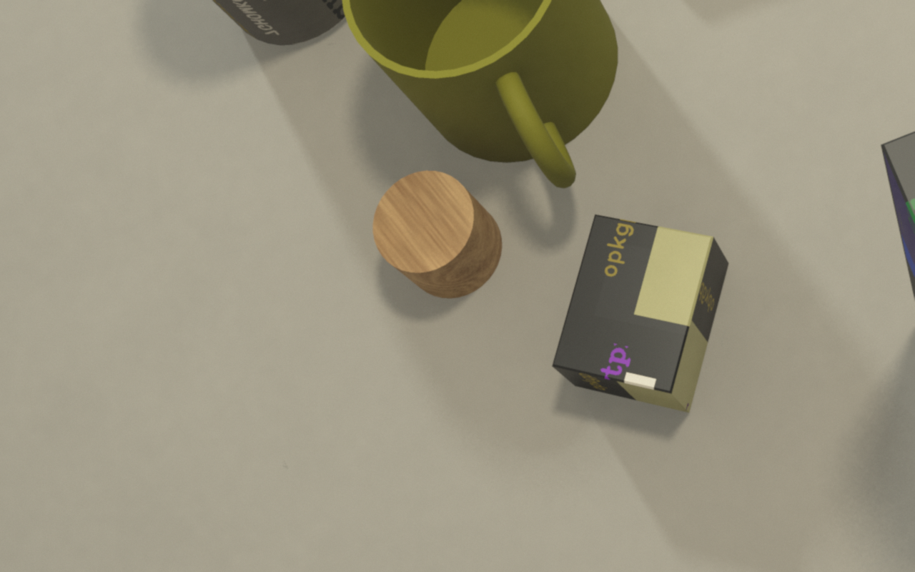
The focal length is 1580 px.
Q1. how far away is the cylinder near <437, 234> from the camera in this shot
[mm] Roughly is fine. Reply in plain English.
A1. About 636 mm from the camera.

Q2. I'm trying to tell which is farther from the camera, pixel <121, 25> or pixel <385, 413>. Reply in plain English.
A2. Pixel <121, 25>.

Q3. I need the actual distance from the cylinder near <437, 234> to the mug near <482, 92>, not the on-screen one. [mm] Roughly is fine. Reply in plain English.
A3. 63 mm or so.

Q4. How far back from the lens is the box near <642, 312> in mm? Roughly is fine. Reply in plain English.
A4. 601 mm, roughly.

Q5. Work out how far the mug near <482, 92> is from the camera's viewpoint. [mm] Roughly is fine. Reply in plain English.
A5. About 608 mm from the camera.

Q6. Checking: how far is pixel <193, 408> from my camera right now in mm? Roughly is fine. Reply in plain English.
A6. It's about 694 mm away.

